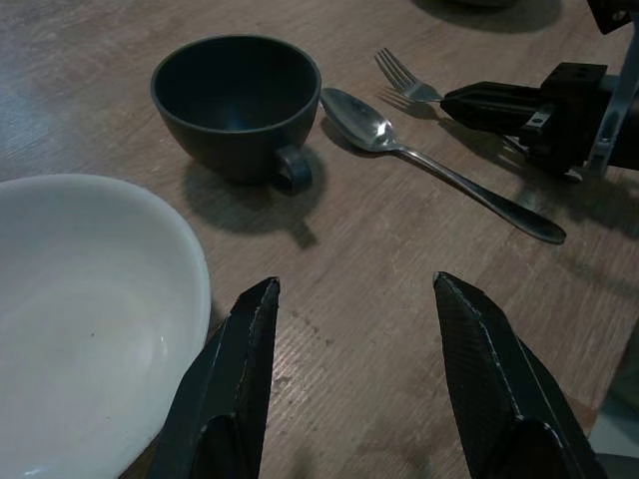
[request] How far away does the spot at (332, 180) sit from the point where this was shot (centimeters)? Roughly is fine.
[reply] approx. 28 centimeters
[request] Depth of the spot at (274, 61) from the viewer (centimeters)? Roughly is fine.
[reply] approx. 26 centimeters
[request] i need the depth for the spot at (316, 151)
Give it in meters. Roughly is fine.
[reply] approx. 0.29 meters
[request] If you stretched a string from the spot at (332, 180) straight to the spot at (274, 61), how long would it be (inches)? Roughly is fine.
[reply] approx. 3 inches
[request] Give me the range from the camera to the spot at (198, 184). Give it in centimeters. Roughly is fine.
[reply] approx. 27 centimeters
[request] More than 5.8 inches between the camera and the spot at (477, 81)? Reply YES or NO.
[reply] YES
